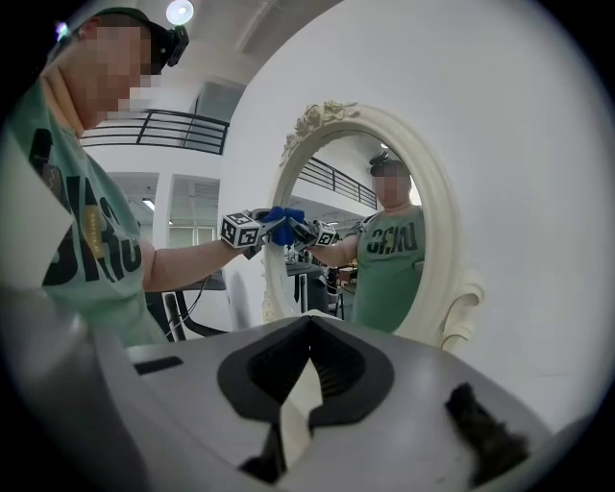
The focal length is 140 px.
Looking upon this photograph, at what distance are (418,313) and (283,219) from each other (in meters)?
0.412

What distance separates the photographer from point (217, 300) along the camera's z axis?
0.724 m

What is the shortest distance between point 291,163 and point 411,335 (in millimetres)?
514

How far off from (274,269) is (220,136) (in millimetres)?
3082

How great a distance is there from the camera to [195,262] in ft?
1.022

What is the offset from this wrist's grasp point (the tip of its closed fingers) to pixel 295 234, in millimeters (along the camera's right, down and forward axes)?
(-40, -84, 383)

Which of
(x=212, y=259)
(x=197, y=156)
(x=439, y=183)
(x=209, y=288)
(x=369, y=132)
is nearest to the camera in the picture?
(x=439, y=183)

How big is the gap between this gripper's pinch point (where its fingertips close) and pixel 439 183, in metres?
0.225

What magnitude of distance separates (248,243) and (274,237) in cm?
11.8

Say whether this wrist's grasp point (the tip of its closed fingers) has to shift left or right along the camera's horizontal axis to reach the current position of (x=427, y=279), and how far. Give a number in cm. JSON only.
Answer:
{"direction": "right", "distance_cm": 16.3}

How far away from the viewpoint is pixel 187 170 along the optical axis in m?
1.712

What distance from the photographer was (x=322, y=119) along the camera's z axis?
0.291m

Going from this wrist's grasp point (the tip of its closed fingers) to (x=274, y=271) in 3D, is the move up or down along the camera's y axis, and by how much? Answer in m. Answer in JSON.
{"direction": "down", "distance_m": 0.047}

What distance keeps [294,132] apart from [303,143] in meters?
0.048

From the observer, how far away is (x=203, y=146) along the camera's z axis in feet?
6.516

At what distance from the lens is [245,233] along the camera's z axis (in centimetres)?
34.5

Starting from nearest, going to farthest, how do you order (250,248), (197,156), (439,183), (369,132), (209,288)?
(439,183)
(369,132)
(250,248)
(209,288)
(197,156)

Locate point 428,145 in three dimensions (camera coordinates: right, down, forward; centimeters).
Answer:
(16.9, -14.1, 14.9)

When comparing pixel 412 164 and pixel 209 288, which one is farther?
pixel 209 288

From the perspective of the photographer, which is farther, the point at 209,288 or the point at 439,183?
the point at 209,288

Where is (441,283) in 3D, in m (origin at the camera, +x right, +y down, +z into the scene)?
(0.169, 0.051, 0.144)

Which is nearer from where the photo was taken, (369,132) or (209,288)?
(369,132)

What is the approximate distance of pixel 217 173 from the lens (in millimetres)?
2003

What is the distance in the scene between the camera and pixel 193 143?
189.3 cm

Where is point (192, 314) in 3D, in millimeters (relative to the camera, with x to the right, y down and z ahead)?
(-612, 371, 595)

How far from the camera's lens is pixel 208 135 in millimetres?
2009

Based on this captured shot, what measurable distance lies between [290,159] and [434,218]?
41.4 centimetres
